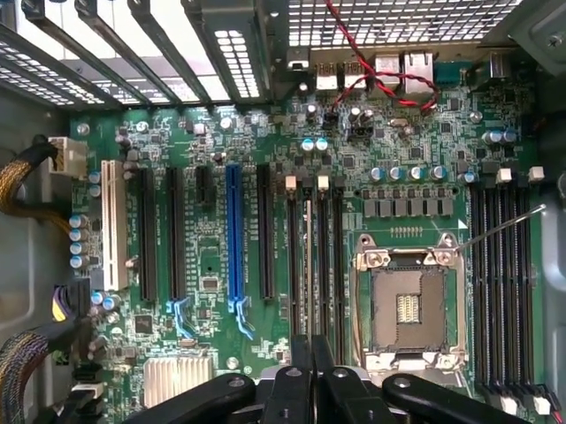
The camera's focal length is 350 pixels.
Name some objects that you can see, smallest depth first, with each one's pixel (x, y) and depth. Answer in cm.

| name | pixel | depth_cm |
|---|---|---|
| silver heatsink | [164, 378] | 23.5 |
| green motherboard | [248, 230] | 24.1 |

